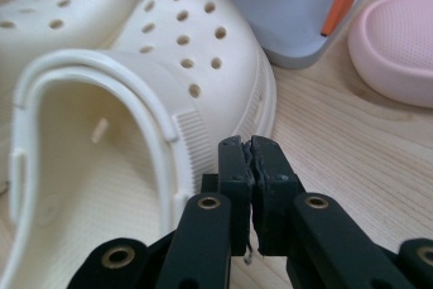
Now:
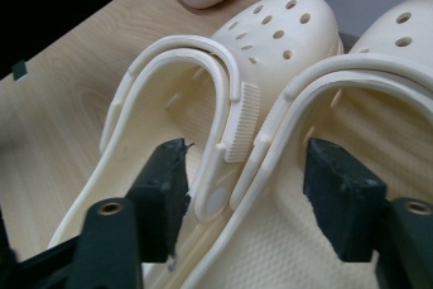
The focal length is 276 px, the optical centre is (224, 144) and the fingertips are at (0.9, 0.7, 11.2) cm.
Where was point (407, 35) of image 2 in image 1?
[151, 22]
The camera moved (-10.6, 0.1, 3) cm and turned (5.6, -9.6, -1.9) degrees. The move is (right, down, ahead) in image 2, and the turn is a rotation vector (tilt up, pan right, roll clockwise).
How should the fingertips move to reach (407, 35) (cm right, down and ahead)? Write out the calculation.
Match in image 1: (151, 22)
Lens distortion: small
With the camera's turn undone = (151, 22) rotated by (-5.6, 9.6, 1.9) degrees = (204, 54)
Disparity in x = 204 − 407 = -203 px
Pixels from centre = 204 − 224 = -20 px
Depth = (focal length × move right − pixels from centre × move ahead) / disparity = (276 × (-10.6) − (-20) × 3) / (-203) = (-2925.6 − (-60)) / (-203) = -2865.6 / (-203) = 14.1 cm
Right of the camera ≈ 9.5 cm
Down from the camera ≈ -5.6 cm
Offset = (right, down, depth) − fingertips = (9.5, -5.6, 14.1) − (0.9, 0.7, 11.2) = (8.6, -6.3, 2.9) cm
Would closing now pinch that exact spot? no
